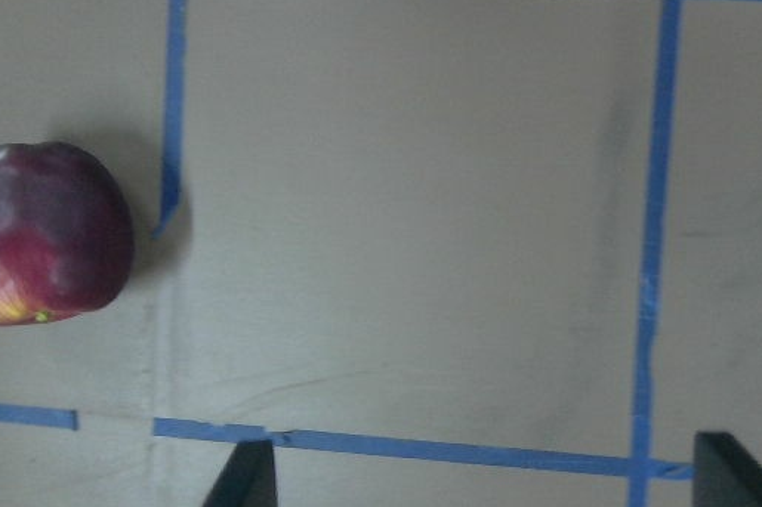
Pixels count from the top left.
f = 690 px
<question>Looking at the gripper, is the dark maroon apple off to its left or its right?</question>
<answer>left</answer>
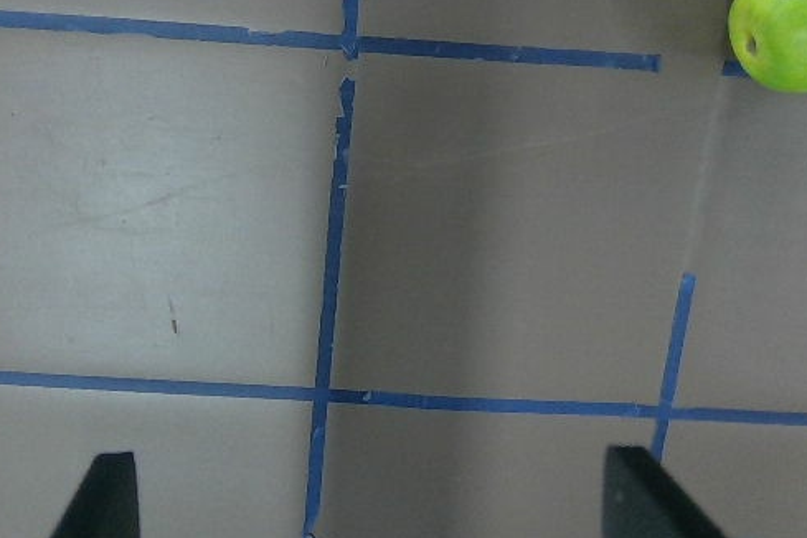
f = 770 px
<question>Looking at the gripper, is the lime green apple off to its left or its right?</question>
<answer>right</answer>
